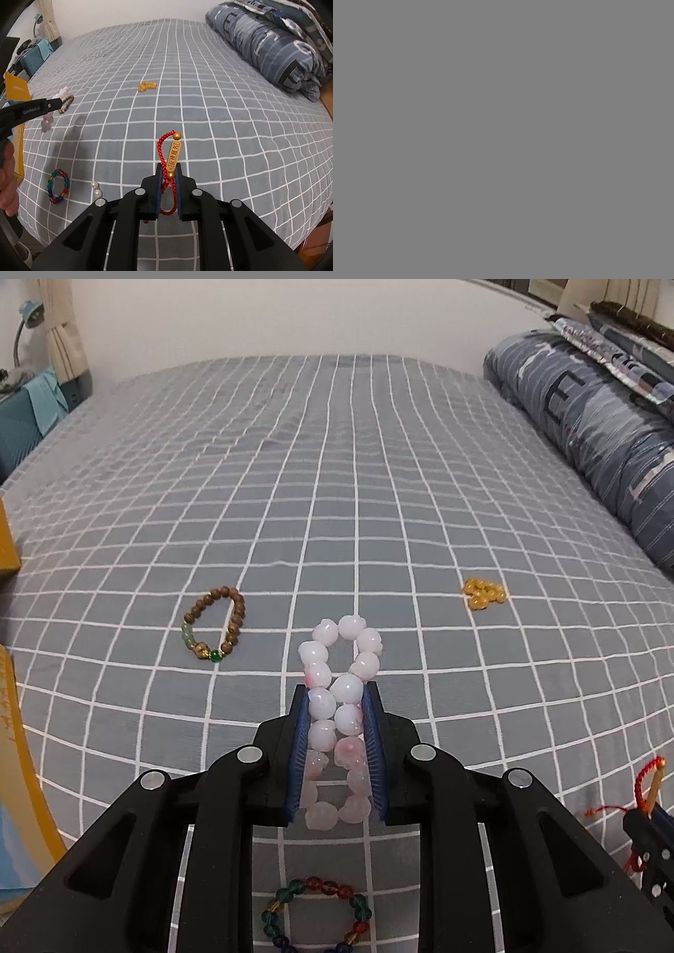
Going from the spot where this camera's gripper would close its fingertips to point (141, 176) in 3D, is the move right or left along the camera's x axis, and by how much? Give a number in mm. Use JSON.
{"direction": "left", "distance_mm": 41}

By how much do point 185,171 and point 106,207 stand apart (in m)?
0.14

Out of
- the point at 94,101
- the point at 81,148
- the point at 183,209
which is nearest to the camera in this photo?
the point at 183,209

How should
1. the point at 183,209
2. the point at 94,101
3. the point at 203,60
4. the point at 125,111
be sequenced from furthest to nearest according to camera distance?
the point at 203,60, the point at 94,101, the point at 125,111, the point at 183,209

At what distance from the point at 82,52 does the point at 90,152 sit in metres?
0.76

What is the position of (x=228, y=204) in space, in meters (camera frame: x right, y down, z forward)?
(0.035, 0.040, 0.062)

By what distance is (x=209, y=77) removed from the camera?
1.060 ft

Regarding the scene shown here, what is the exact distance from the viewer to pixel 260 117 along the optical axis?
0.23 metres

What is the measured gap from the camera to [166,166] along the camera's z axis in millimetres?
110

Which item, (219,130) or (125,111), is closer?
(219,130)

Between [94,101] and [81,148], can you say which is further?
[94,101]

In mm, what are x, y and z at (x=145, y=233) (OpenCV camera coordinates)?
(-31, 126, 128)

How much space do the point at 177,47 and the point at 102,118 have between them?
47.4 cm

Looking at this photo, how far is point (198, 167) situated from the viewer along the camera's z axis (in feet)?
0.60

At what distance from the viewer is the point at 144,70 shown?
346mm

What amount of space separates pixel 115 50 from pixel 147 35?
0.24 m

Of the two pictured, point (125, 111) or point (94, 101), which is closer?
point (125, 111)

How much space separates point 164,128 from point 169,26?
0.87m

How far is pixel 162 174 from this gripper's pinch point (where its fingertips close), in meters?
0.03

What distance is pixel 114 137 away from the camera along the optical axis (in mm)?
207

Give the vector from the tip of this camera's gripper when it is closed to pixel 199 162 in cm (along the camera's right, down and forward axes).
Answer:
(4.4, 0.4, 5.9)

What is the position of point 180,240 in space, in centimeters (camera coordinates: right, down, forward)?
(1.3, 13.4, 12.3)

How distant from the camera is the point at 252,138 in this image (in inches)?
8.17

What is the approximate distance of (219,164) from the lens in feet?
0.61

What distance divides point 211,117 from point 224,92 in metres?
0.10

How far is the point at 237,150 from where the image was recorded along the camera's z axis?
0.20 meters

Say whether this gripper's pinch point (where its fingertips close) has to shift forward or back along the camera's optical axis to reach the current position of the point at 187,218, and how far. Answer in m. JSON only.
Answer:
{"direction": "back", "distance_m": 0.068}
